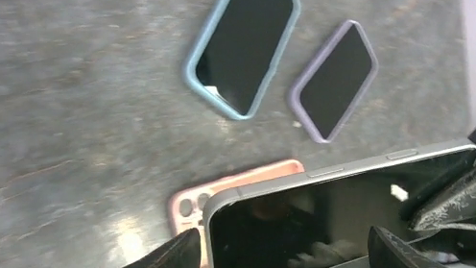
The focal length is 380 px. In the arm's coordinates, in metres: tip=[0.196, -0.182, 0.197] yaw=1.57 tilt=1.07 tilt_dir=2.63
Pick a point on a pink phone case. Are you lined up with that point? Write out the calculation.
Pink phone case: at (188, 202)
Spot straight below the gripper: (247, 230)
Offset right in the image ≈ 0.053 m, after correcting for the viewing angle (in raw pixels, the point is left of the landing spot)
Offset up in the image ≈ 0.006 m
Image right, in the arm's axes = (cos(yaw), sin(yaw)) = (cos(1.57), sin(1.57)) = (0.001, 1.000)
Image up, in the arm's axes = (-sin(yaw), cos(yaw)) = (-1.000, 0.001)
Move = offset right × image right + offset up × image up = 0.053 × (0.001, 1.000) + 0.006 × (-1.000, 0.001) = (-0.006, 0.053) m
Goal = tip + move = (0.196, -0.182) + (-0.006, 0.053) = (0.190, -0.129) m
Length of the move = √((-0.006)² + 0.053²) = 0.053 m
Lined up (within 0.02 m)? 0.053 ≥ 0.02, so no
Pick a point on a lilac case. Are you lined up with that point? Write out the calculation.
Lilac case: at (316, 62)
Spot straight below the gripper: (247, 230)
Offset right in the image ≈ 0.201 m
Offset up in the image ≈ 0.156 m
Image right, in the arm's axes = (cos(yaw), sin(yaw)) = (cos(1.57), sin(1.57)) = (0.001, 1.000)
Image up, in the arm's axes = (-sin(yaw), cos(yaw)) = (-1.000, 0.001)
Move = offset right × image right + offset up × image up = 0.201 × (0.001, 1.000) + 0.156 × (-1.000, 0.001) = (-0.156, 0.201) m
Goal = tip + move = (0.196, -0.182) + (-0.156, 0.201) = (0.040, 0.019) m
Length of the move = √((-0.156)² + 0.201²) = 0.254 m
Lined up (within 0.02 m)? 0.254 ≥ 0.02, so no
